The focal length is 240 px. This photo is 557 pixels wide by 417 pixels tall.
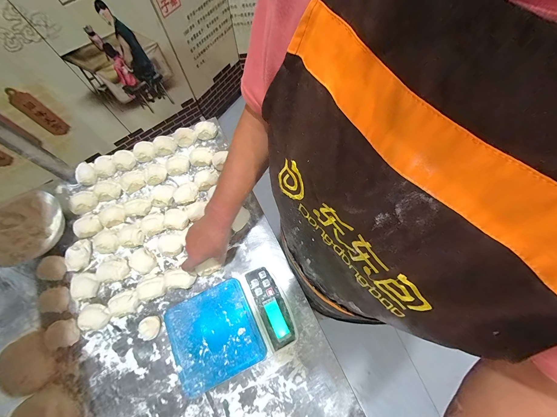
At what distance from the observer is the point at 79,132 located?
3.289 feet

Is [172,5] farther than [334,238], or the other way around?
[172,5]

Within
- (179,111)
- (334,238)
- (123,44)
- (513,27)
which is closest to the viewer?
(513,27)

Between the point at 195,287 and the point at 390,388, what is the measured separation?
101.9cm

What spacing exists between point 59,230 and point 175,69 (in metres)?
0.962

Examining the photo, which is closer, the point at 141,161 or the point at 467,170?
the point at 467,170

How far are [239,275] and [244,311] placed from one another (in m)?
0.087

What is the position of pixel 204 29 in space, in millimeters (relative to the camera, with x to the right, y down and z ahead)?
(-345, -837, 1121)

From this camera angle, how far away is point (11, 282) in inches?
19.28

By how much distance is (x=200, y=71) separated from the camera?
126.8 centimetres

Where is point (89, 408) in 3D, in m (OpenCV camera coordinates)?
(-0.325, 0.345, 0.413)

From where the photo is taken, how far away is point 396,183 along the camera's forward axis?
0.157 m

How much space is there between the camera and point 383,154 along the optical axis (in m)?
0.156

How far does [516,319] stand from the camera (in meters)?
0.149

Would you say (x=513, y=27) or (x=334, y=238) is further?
(x=334, y=238)

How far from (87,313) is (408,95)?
0.591 metres

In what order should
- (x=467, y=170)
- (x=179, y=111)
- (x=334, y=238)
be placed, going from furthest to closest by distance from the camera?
(x=179, y=111), (x=334, y=238), (x=467, y=170)

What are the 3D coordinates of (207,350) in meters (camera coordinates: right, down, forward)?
(-0.121, 0.243, 0.410)

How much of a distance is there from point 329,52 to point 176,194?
0.476m

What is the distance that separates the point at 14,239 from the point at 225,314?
1.448ft

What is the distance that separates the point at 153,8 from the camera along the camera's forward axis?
88.5 centimetres

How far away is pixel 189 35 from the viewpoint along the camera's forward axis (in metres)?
1.077

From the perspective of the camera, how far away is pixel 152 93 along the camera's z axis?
44.93 inches
